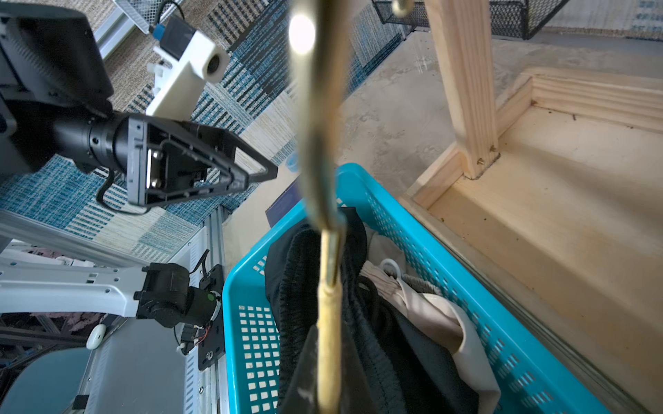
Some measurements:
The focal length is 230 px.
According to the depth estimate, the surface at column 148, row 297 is 14.9 inches from the camera.
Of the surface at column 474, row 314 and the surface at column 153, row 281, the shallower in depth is the surface at column 474, row 314.
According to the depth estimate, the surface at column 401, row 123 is 18.1 inches from the camera.
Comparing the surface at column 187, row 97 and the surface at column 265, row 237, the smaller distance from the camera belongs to the surface at column 187, row 97.
